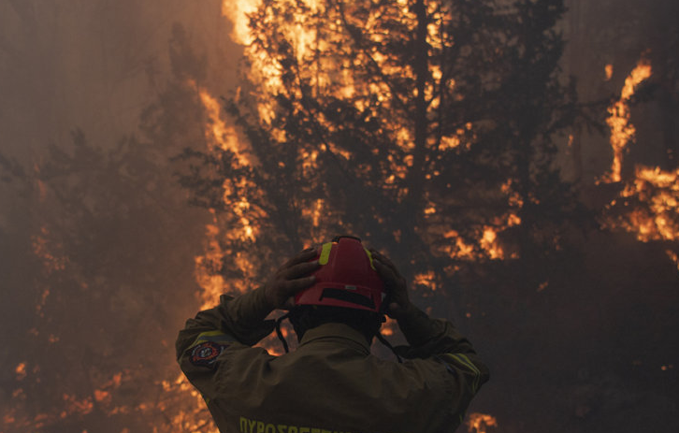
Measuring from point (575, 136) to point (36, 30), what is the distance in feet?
80.9

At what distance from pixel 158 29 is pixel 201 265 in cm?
2066

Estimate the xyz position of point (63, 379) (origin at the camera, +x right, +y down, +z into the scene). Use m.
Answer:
(-7.94, 4.66, 19.90)

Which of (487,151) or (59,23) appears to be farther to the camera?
(59,23)

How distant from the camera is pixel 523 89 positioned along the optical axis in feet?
37.1

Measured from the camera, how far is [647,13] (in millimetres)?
17274

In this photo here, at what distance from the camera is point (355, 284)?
2.25 metres

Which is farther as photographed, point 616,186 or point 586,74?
point 586,74

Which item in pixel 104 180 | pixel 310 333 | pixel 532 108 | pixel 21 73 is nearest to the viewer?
pixel 310 333

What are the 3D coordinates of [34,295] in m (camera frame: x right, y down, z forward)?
(-9.18, 2.38, 20.72)

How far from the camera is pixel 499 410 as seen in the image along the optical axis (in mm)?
11867

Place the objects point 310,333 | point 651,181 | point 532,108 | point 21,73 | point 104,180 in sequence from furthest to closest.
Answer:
point 21,73 → point 104,180 → point 651,181 → point 532,108 → point 310,333

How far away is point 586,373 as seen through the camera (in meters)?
12.0

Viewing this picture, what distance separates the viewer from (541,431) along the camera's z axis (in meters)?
11.5

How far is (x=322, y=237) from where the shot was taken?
11.4 meters

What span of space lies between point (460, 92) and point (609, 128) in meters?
3.05

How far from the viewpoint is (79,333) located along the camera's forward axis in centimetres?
1982

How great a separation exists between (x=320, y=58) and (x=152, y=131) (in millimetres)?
8418

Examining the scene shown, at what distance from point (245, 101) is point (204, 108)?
7573 mm

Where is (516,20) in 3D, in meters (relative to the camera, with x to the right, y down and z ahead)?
(2.85, -3.18, 11.58)

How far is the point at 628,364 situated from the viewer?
1184 centimetres

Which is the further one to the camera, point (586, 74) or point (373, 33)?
point (586, 74)

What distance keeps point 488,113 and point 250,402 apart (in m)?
9.97
